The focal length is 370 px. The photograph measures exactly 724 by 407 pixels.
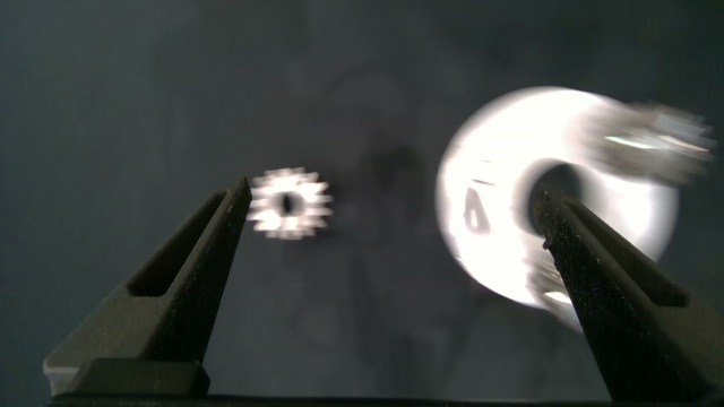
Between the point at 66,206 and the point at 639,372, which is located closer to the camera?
the point at 639,372

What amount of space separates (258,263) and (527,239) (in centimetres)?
17.5

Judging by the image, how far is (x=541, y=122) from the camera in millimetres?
224

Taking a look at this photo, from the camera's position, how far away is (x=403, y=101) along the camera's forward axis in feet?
0.76

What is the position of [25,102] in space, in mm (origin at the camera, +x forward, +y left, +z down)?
(234, 216, -65)

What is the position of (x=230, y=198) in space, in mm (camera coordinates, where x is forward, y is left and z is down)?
(110, 40, -1)

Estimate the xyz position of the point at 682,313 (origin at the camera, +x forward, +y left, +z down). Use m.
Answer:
(0.076, -0.067, 0.023)

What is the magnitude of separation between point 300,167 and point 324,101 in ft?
0.15

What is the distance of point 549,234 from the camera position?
0.12 m

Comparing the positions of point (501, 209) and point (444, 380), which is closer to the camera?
point (501, 209)

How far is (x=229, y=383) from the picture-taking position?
251mm

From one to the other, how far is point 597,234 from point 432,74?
159 millimetres

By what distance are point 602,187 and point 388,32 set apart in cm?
16.5

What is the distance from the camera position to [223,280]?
0.338 ft

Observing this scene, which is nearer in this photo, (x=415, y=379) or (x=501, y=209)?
(x=501, y=209)

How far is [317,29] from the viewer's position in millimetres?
229

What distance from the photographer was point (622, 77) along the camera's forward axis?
23.0 centimetres

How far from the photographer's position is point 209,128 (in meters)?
0.23

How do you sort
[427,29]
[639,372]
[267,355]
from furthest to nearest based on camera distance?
[267,355] → [427,29] → [639,372]

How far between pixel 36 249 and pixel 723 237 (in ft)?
1.50

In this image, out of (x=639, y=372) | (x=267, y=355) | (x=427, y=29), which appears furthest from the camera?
(x=267, y=355)

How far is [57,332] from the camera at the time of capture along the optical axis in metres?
0.25

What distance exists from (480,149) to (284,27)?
144mm
